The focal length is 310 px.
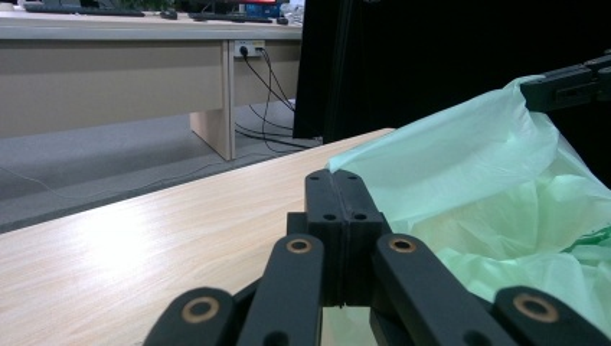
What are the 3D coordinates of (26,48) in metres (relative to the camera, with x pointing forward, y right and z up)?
(1.117, -1.000, 0.450)

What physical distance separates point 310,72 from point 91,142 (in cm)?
140.4

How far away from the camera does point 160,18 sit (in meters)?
1.474

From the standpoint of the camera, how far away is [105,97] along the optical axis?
1.350 metres

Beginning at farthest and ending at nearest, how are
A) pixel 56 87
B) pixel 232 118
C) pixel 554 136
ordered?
pixel 232 118
pixel 56 87
pixel 554 136

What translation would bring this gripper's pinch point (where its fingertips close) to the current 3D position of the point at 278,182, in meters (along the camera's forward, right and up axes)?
(0.355, -0.048, -0.006)

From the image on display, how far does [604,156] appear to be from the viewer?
0.921m

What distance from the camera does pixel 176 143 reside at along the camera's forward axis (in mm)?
2000

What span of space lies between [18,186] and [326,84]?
1552 millimetres

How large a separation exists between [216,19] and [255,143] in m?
0.766

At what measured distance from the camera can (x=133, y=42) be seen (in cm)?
131.4

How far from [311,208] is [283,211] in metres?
0.322

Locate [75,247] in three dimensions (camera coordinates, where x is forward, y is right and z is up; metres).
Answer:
(0.322, -0.238, -0.077)

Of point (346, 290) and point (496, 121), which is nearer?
point (346, 290)

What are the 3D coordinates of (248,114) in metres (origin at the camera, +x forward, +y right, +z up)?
(2.417, -0.433, 0.455)

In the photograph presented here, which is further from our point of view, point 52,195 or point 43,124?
point 52,195

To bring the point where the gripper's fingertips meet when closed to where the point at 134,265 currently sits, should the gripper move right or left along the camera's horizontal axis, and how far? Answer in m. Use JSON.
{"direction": "left", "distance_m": 0.177}

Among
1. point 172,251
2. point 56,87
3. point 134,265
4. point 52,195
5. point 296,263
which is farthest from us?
point 52,195

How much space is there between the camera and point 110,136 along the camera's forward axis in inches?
78.66

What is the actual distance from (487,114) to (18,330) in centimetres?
40.0

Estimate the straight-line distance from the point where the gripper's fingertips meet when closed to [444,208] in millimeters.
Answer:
106

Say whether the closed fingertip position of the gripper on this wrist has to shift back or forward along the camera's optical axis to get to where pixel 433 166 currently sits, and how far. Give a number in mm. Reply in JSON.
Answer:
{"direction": "forward", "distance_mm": 83}

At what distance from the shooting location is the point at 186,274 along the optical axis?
11.97 inches

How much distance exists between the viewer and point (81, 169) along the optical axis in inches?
64.03

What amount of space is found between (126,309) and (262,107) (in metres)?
2.232

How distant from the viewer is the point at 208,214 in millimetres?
388
